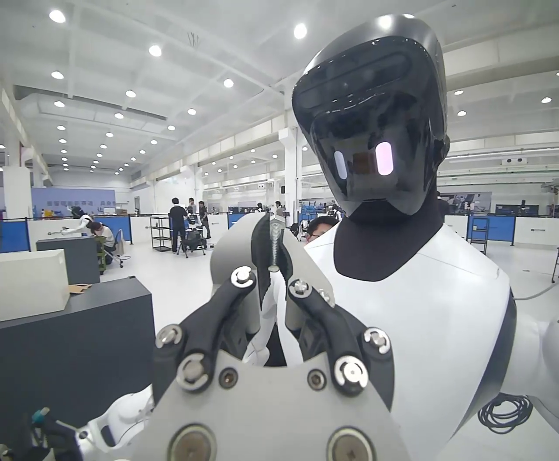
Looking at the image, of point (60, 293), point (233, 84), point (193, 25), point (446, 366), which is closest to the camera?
point (446, 366)

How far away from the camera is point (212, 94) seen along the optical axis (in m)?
4.734

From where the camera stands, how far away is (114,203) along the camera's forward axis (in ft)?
21.227

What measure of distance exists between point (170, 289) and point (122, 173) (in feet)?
18.977

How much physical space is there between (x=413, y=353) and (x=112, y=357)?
1218mm

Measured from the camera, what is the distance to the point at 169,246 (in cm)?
601.3

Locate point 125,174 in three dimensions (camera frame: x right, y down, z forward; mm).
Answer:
(-5065, -2039, 7021)

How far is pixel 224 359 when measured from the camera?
6.4 centimetres

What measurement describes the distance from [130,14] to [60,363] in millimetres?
4356

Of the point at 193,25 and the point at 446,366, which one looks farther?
the point at 193,25

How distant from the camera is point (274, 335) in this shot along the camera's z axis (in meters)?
0.611

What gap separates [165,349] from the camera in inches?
2.68

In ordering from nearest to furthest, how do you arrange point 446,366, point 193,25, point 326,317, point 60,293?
point 326,317 < point 446,366 < point 60,293 < point 193,25

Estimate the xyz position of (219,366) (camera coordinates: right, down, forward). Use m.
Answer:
(-0.016, 0.041, 0.062)

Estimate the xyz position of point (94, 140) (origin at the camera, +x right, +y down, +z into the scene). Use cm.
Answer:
(-550.7, -288.5, 614.3)

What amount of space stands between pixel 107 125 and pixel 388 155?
7876mm

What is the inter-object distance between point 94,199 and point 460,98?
9.910 metres

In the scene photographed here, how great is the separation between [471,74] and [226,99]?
4957 mm

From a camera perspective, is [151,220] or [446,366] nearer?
[446,366]

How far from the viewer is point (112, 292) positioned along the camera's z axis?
1030 mm

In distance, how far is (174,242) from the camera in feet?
18.280

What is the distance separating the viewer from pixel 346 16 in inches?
111.20

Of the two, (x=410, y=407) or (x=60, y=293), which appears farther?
(x=60, y=293)
